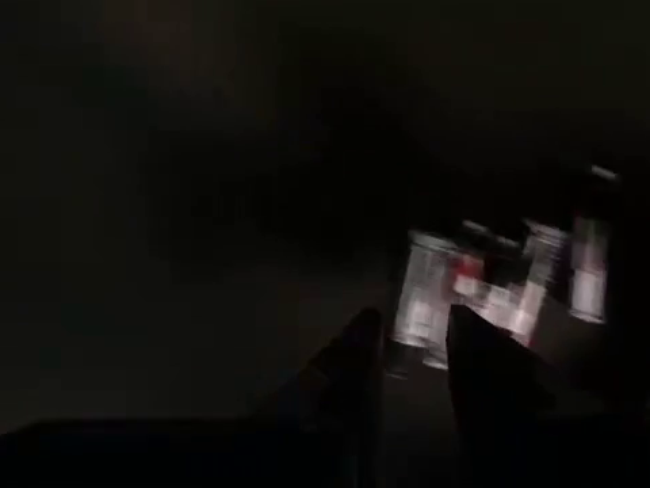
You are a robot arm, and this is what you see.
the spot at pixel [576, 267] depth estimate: 12.8 centimetres
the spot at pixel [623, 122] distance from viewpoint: 11.3 centimetres
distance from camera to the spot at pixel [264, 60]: 11.1 centimetres
